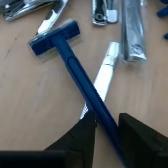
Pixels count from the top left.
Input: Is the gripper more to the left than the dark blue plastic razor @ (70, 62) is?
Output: No
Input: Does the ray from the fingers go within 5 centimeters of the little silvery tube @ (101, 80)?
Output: Yes
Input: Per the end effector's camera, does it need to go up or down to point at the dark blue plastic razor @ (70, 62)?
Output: Up
